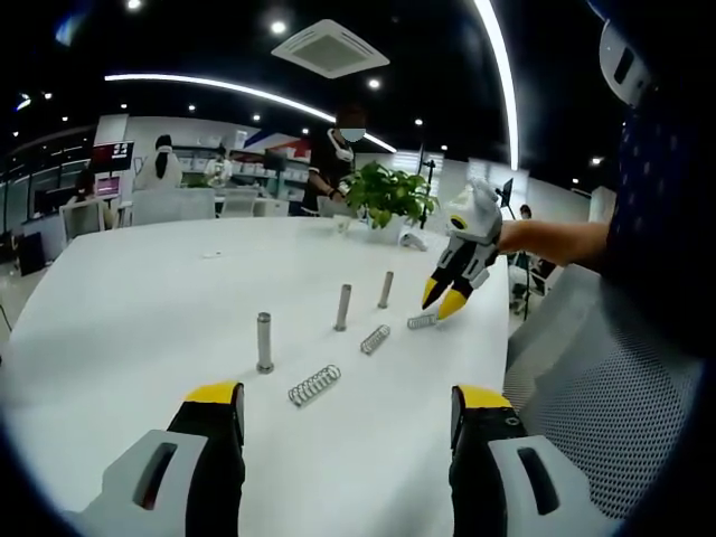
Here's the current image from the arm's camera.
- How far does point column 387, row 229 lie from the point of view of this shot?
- 3.1 feet
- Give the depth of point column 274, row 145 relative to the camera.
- 13.9 feet
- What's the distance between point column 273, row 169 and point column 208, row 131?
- 5.8 feet
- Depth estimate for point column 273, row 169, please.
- 11.7 feet
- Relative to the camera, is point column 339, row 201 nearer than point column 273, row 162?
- Yes
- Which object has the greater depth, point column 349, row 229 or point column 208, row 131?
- Point column 208, row 131
